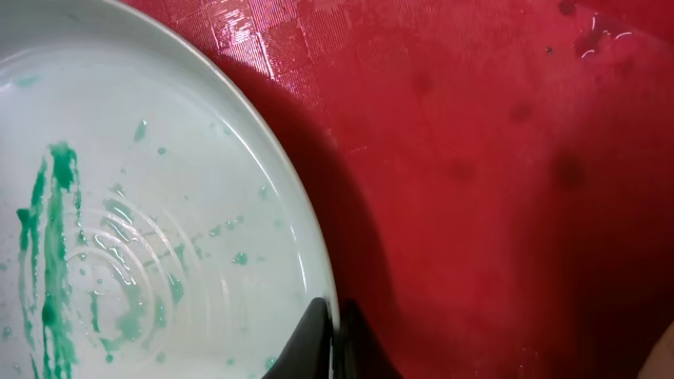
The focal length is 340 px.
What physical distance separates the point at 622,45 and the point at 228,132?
10.2cm

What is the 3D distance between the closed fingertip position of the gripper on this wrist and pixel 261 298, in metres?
0.02

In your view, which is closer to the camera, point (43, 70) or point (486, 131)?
point (486, 131)

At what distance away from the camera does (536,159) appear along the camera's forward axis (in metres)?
0.09

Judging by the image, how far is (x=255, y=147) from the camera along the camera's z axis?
99 millimetres

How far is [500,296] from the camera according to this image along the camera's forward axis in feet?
0.31

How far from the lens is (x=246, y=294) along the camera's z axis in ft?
0.34

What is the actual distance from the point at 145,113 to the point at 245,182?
0.04m

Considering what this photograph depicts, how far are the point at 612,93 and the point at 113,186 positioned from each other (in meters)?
0.14

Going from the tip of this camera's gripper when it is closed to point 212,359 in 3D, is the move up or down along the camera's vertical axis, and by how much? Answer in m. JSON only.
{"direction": "down", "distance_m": 0.021}

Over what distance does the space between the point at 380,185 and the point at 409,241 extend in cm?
1.8

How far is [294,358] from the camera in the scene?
61mm

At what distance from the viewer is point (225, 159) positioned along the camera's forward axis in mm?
101

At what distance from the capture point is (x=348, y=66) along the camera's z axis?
92 millimetres

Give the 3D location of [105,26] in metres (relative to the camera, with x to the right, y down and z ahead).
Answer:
(-0.067, -0.048, 0.100)

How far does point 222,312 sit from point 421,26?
0.10 metres

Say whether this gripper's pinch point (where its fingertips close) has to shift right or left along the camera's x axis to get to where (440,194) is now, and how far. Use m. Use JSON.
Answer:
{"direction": "right", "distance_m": 0.029}

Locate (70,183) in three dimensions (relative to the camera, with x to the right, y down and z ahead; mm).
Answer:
(-88, -1, 113)

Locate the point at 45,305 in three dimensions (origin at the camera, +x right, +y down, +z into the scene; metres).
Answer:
(-0.104, 0.043, 0.122)

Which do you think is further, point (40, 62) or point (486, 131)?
point (40, 62)

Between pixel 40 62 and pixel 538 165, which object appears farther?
pixel 40 62

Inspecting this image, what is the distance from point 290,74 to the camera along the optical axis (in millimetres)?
96

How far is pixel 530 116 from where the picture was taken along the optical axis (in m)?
0.09

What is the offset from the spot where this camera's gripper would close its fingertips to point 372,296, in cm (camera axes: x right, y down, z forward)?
(1.1, -0.3, 0.6)

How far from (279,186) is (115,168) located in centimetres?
5.5
